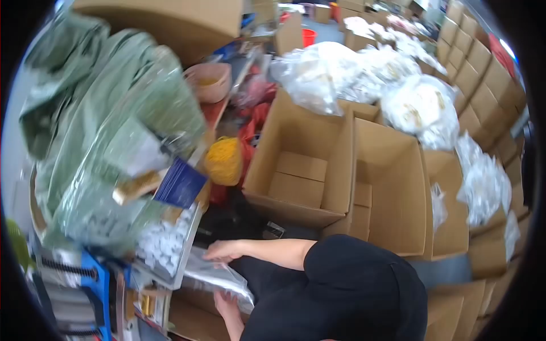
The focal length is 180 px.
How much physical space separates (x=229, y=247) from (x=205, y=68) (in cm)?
71.6

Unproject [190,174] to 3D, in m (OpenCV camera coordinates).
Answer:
(-0.146, 0.013, 0.306)

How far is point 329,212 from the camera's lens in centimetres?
52.4

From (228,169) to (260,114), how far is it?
73.5 centimetres

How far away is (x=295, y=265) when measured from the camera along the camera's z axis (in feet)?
1.17

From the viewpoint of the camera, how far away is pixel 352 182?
1.844ft

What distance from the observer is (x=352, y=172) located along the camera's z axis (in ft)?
1.92

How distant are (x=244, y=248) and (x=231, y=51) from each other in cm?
98.0

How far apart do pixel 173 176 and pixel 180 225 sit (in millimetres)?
215

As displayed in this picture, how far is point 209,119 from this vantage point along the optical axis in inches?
26.18

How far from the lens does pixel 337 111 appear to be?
73.9 centimetres

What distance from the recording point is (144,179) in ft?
0.70

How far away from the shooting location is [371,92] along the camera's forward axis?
2.421 feet

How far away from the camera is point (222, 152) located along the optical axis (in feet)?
1.37

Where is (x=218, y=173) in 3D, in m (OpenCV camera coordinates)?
(-0.120, 0.015, 0.411)

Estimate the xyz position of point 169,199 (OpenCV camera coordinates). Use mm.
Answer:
(-178, 57, 273)

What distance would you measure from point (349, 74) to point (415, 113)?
391 mm
